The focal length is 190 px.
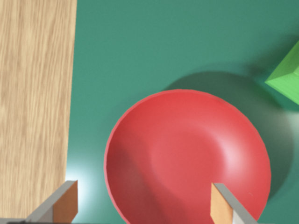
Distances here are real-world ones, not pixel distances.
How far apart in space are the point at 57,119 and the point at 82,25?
14.4cm

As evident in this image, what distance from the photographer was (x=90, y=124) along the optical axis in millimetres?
268

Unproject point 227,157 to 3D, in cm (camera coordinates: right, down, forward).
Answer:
(9.3, 5.4, 22.3)

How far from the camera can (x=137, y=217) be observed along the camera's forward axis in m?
0.23

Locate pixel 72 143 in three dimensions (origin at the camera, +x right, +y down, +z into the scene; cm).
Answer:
(-11.4, 4.6, 27.5)

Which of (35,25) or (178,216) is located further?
(35,25)

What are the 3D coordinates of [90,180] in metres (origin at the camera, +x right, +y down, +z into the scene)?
(-0.086, 0.099, 0.270)

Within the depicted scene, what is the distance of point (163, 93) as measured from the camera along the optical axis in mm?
207

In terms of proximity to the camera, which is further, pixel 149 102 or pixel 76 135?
pixel 76 135

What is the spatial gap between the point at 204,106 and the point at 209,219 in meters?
0.13

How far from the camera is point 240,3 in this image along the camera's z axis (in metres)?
0.22

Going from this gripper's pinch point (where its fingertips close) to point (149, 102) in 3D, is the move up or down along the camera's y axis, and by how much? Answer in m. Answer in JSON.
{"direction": "up", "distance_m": 0.065}

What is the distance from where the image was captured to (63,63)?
10.99 inches

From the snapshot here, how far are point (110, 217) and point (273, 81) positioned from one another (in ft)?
0.89

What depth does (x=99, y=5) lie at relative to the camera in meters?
0.26

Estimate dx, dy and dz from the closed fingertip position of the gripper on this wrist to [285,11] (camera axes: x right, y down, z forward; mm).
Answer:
(159, -168, 97)

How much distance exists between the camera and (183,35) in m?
0.24

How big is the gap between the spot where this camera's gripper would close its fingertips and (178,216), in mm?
142

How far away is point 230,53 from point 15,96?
0.32m

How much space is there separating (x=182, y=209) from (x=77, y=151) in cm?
16.6

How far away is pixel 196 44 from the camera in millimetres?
235

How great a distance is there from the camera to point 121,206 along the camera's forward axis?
8.84 inches

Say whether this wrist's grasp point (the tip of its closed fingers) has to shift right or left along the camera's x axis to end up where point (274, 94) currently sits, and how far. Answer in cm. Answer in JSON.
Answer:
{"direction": "right", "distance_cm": 14.9}

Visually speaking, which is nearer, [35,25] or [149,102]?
[149,102]

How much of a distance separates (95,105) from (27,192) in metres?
0.18
